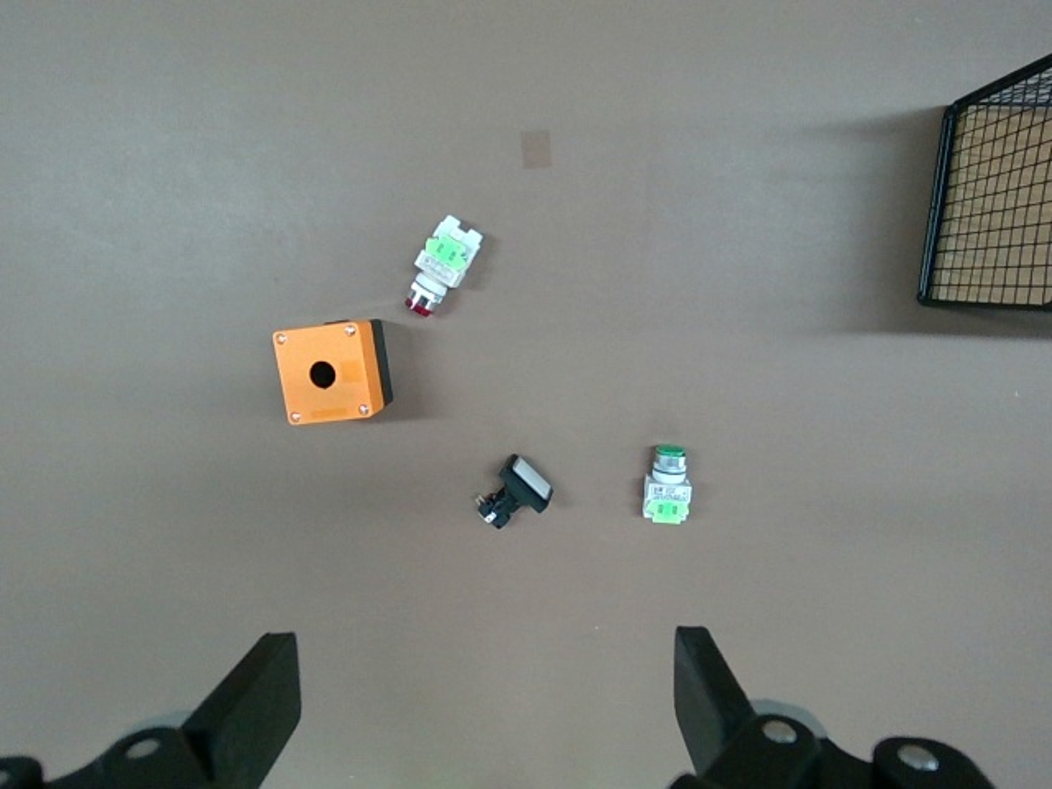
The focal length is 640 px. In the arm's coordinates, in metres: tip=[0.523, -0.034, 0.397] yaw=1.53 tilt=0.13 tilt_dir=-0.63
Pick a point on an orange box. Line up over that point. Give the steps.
Orange box: at (334, 370)
Spot straight below the gripper: (553, 381)
Error right in the picture ≈ -0.169 m
Error up in the picture ≈ 0.021 m
Picture right, in the arm's axes = (cos(yaw), sin(yaw)) = (cos(1.53), sin(1.53)) = (0.041, 0.999)
Picture up, in the arm's axes = (-sin(yaw), cos(yaw)) = (-0.999, 0.041)
Move = error right · picture right + error up · picture up = -0.169 · (0.041, 0.999) + 0.021 · (-0.999, 0.041) = (-0.028, -0.168) m
Target = tip + move = (0.523, -0.034) + (-0.028, -0.168) = (0.495, -0.202) m
Length of the move = √((-0.028)² + (-0.168)²) = 0.170 m
Lined up before the move (within 0.02 m)? 0.170 ≥ 0.02, so no
